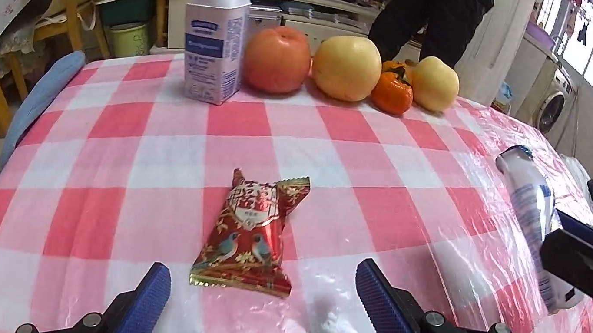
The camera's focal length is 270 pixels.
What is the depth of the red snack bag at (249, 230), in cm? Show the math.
Physical size ≈ 5.7 cm
Endpoints: (239, 287), (259, 182)
Size in pixels = √((259 − 239)² + (287 − 182)²) = 107 px
Depth = focal length × physical size ÷ size in pixels = 270 × 5.7 ÷ 107 = 14.4 cm
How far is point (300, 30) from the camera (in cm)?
110.8
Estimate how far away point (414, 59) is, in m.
1.23
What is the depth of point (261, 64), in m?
0.24
